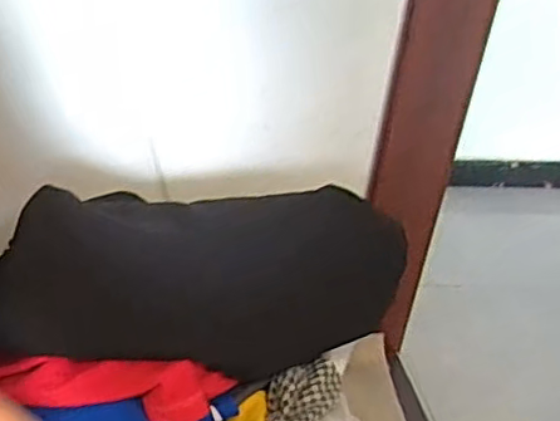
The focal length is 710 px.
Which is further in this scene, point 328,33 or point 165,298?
point 328,33

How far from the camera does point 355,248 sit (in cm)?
53.2

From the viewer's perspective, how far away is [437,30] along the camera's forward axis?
1.891ft

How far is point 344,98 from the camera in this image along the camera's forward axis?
1.989 ft

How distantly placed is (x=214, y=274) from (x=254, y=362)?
0.235ft

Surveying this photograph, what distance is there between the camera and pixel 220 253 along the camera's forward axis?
51.6cm

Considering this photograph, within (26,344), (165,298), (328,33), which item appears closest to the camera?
(26,344)

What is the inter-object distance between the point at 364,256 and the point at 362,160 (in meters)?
0.11

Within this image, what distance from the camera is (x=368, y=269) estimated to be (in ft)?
1.75

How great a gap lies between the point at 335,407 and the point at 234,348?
0.270 feet

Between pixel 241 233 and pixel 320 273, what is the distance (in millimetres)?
65

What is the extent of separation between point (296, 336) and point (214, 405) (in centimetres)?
10.7

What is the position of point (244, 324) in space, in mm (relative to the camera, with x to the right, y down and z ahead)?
(-26, 84, 519)

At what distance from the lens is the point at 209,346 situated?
0.50m

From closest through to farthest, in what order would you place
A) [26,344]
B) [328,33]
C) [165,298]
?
[26,344]
[165,298]
[328,33]

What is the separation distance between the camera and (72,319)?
466 mm

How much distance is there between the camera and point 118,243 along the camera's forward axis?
0.49 m

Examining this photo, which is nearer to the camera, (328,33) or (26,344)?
(26,344)

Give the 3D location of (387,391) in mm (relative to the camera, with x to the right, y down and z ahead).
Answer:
(90, 155, 618)

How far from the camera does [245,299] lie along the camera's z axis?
20.50 inches

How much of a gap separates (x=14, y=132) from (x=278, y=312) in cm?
26.0

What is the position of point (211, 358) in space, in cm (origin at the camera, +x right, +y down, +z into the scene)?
(-4.8, 10.6, 50.1)
